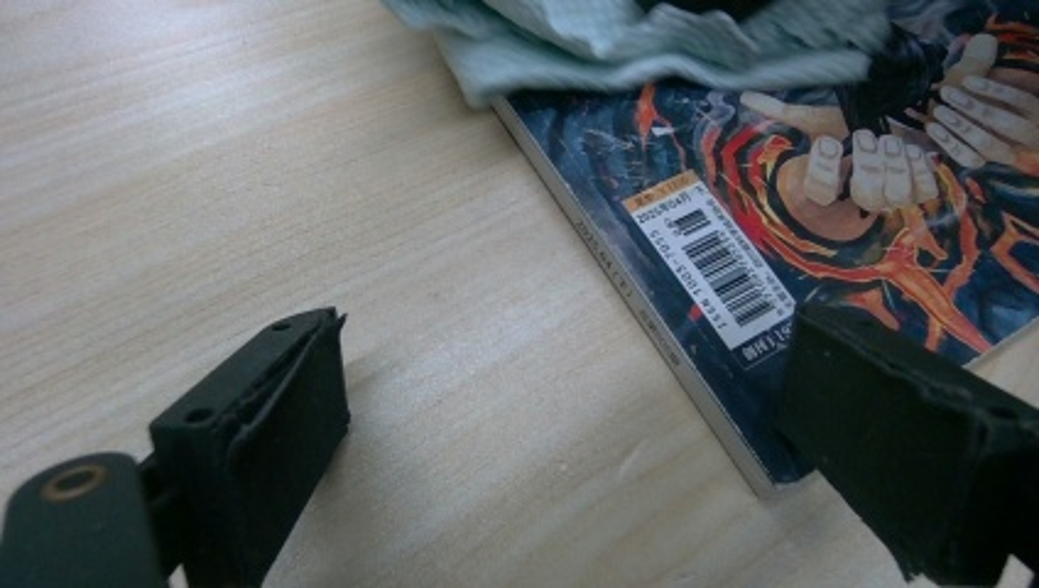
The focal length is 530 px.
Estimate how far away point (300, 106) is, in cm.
13.1
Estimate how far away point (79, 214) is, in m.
0.11
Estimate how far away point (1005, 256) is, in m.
0.12
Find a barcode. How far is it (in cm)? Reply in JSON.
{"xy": [738, 287], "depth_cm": 10.9}
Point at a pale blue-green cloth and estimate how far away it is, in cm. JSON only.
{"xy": [518, 42], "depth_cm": 13.0}
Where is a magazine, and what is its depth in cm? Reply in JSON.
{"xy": [846, 197], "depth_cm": 12.2}
